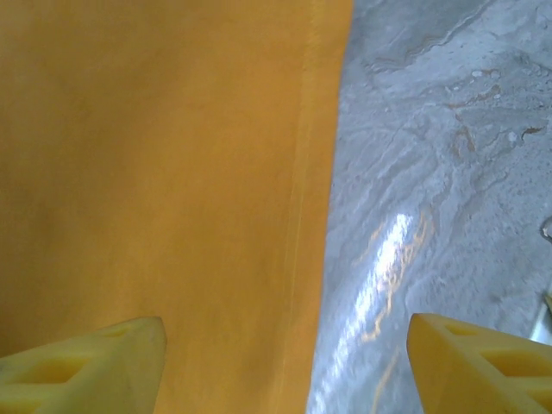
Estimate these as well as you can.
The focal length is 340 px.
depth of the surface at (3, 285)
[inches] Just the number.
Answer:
6.1
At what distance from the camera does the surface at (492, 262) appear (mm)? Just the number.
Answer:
183
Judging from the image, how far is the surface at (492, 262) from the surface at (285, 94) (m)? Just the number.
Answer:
0.145
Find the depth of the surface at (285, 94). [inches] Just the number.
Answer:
7.0
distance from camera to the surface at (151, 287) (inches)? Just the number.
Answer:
6.4
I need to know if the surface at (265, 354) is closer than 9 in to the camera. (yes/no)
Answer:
yes
